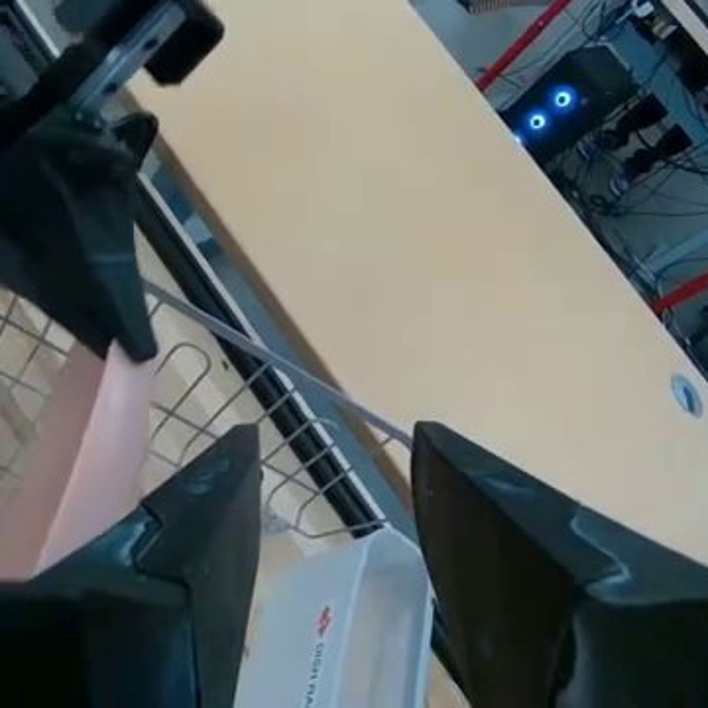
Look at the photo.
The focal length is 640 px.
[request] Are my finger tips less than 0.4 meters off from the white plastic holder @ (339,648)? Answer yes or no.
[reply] yes
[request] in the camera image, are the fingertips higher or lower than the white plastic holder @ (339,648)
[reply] higher
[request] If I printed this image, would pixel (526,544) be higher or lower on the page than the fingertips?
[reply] lower
